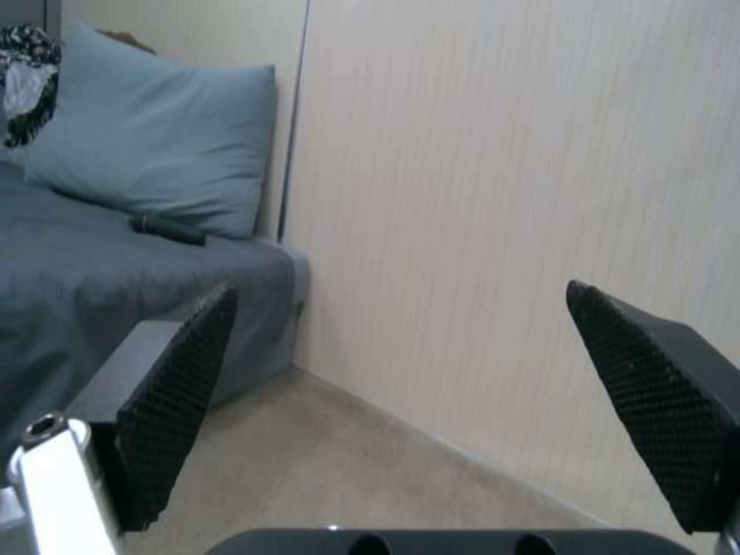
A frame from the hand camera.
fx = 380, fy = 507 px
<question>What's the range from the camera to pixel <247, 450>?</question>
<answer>84.4 centimeters.</answer>
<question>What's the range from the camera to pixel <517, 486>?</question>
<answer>98.6 centimeters.</answer>
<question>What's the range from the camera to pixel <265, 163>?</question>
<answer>119.7 centimeters.</answer>
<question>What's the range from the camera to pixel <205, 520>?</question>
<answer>66.4 centimeters.</answer>
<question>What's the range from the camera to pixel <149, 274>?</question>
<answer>69.9 centimeters.</answer>
